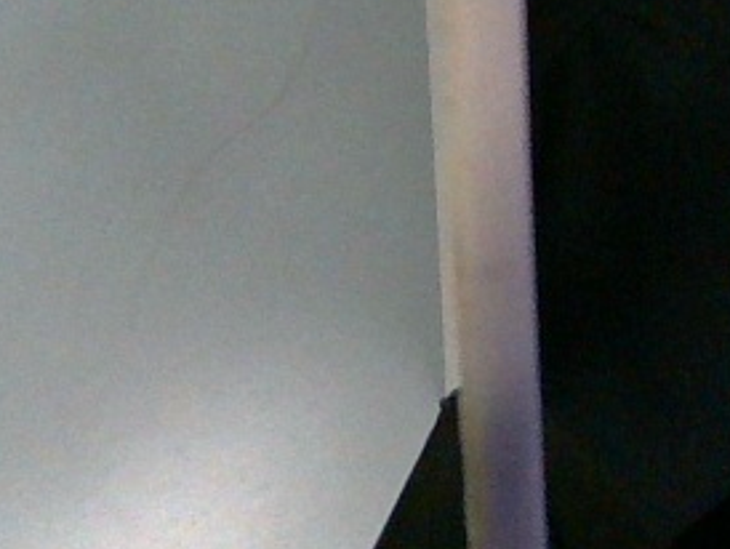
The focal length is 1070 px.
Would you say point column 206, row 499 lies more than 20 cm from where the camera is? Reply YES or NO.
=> YES.
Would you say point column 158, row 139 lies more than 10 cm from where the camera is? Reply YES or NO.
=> YES.
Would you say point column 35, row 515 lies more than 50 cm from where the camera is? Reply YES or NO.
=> NO.
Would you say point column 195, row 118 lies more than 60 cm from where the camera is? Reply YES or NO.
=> NO.
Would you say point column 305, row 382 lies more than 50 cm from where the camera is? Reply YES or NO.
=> NO.
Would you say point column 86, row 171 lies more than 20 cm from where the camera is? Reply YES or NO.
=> YES.
